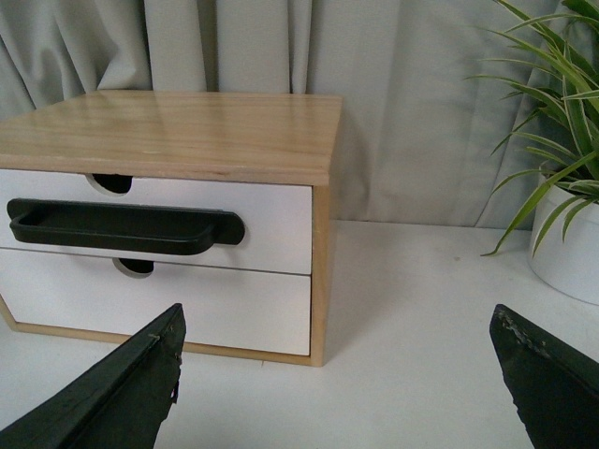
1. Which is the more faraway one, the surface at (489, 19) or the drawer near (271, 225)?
The surface at (489, 19).
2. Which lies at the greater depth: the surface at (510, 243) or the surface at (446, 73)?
The surface at (510, 243).
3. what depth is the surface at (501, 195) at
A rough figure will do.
56 centimetres.
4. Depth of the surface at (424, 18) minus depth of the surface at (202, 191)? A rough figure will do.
17 centimetres.
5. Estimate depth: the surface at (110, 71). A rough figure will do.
51 centimetres.
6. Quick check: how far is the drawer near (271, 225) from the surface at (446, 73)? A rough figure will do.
35 centimetres.
